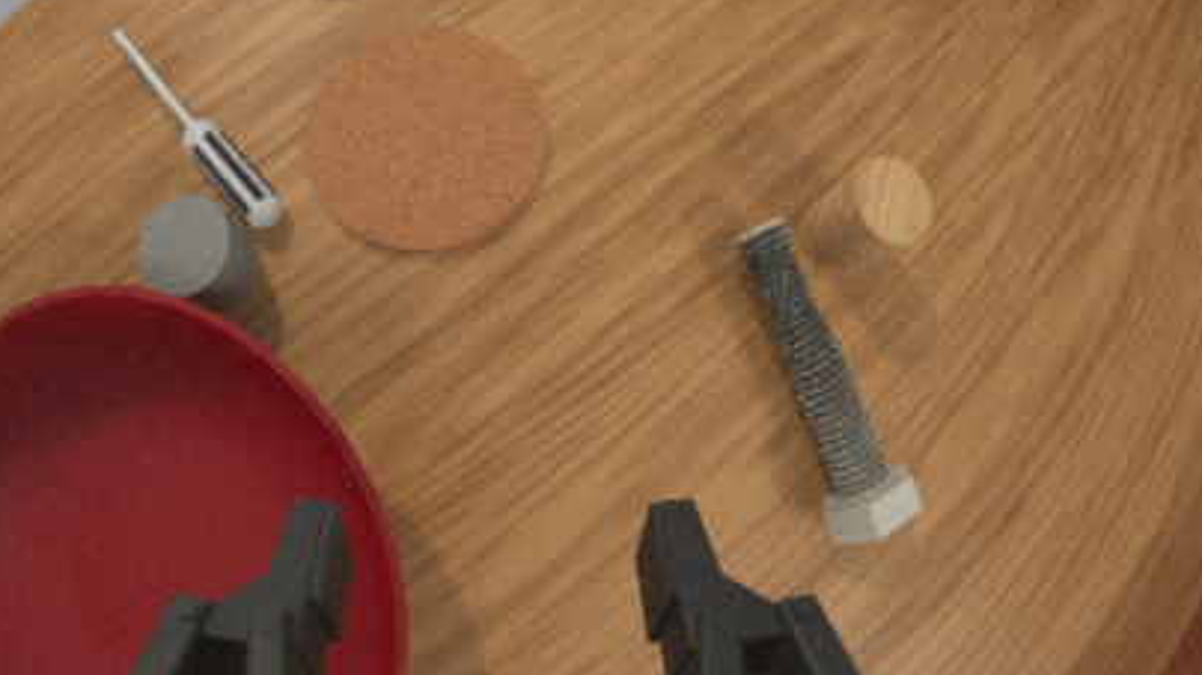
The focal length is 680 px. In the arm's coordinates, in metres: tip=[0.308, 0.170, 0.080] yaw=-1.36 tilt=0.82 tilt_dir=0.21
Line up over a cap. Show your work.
Cap: pixel (197, 254)
Going straight down, the gripper lands at: (494, 490)
Error right in the image ≈ -0.091 m
Error up in the image ≈ 0.070 m
Image right, in the arm's axes = (cos(yaw), sin(yaw)) = (cos(-1.36), sin(-1.36)) = (0.209, -0.978)
Image up, in the arm's axes = (-sin(yaw), cos(yaw)) = (0.978, 0.209)
Move = error right × image right + error up × image up = -0.091 × (0.209, -0.978) + 0.070 × (0.978, 0.209) = (0.049, 0.104) m
Goal = tip + move = (0.308, 0.170) + (0.049, 0.104) = (0.357, 0.274) m
Length of the move = √(0.049² + 0.104²) = 0.115 m
Lined up before the move (within 0.02 m)? 0.115 ≥ 0.02, so no
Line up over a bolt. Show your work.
Bolt: pixel (828, 396)
Going straight down, the gripper lands at: (494, 490)
Error right in the image ≈ 0.105 m
Error up in the image ≈ 0.026 m
Image right, in the arm's axes = (cos(yaw), sin(yaw)) = (cos(-1.36), sin(-1.36)) = (0.209, -0.978)
Image up, in the arm's axes = (-sin(yaw), cos(yaw)) = (0.978, 0.209)
Move = error right × image right + error up × image up = 0.105 × (0.209, -0.978) + 0.026 × (0.978, 0.209) = (0.047, -0.097) m
Goal = tip + move = (0.308, 0.170) + (0.047, -0.097) = (0.355, 0.073) m
Length of the move = √(0.047² + (-0.097)²) = 0.108 m
Lined up before the move (within 0.02 m)? 0.108 ≥ 0.02, so no
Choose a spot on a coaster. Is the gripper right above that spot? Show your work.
Coaster: pixel (423, 138)
Going straight down, the gripper lands at: (494, 490)
Error right in the image ≈ -0.024 m
Error up in the image ≈ 0.117 m
Image right, in the arm's axes = (cos(yaw), sin(yaw)) = (cos(-1.36), sin(-1.36)) = (0.209, -0.978)
Image up, in the arm's axes = (-sin(yaw), cos(yaw)) = (0.978, 0.209)
Move = error right × image right + error up × image up = -0.024 × (0.209, -0.978) + 0.117 × (0.978, 0.209) = (0.109, 0.048) m
Goal = tip + move = (0.308, 0.170) + (0.109, 0.048) = (0.417, 0.218) m
Length of the move = √(0.109² + 0.048²) = 0.119 m
Lined up (within 0.02 m)? 0.119 ≥ 0.02, so no
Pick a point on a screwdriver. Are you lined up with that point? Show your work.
Screwdriver: pixel (212, 150)
Going straight down, the gripper lands at: (494, 490)
Error right in the image ≈ -0.098 m
Error up in the image ≈ 0.110 m
Image right, in the arm's axes = (cos(yaw), sin(yaw)) = (cos(-1.36), sin(-1.36)) = (0.209, -0.978)
Image up, in the arm's axes = (-sin(yaw), cos(yaw)) = (0.978, 0.209)
Move = error right × image right + error up × image up = -0.098 × (0.209, -0.978) + 0.110 × (0.978, 0.209) = (0.087, 0.119) m
Goal = tip + move = (0.308, 0.170) + (0.087, 0.119) = (0.395, 0.289) m
Length of the move = √(0.087² + 0.119²) = 0.147 m
Lined up (within 0.02 m)? 0.147 ≥ 0.02, so no
